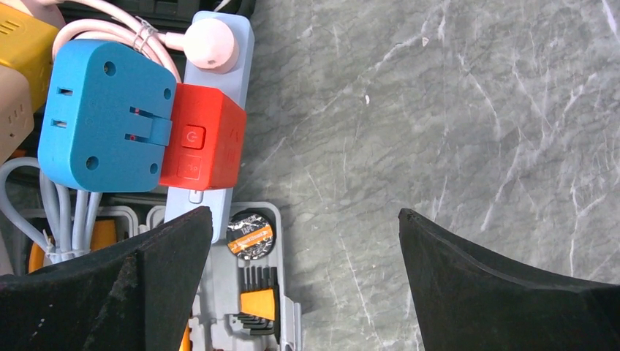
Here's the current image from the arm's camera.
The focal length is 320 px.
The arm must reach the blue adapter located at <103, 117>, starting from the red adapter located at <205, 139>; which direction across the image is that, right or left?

left

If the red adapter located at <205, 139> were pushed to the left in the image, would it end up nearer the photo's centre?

no

